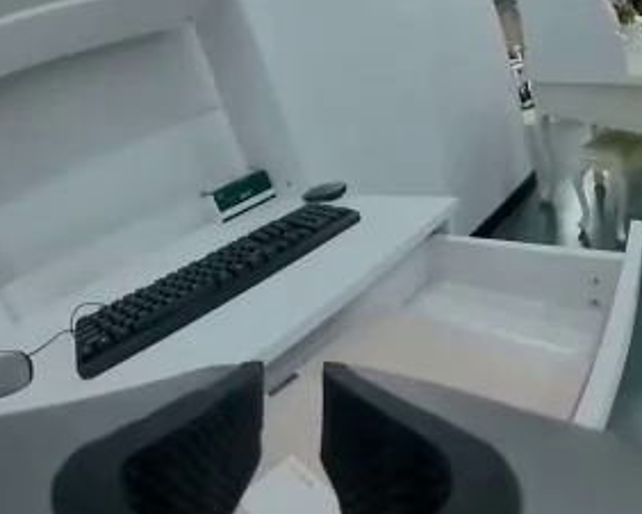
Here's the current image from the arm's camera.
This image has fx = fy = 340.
Could you estimate how far the spot at pixel (572, 228) is from the camera (metres)? Just the number. 1.58
Say whether the spot at pixel (294, 17) is located less than 2m from the camera that shot this. Reply YES or NO. YES
Range to the spot at pixel (602, 212) (metres)? Just the number. 1.54
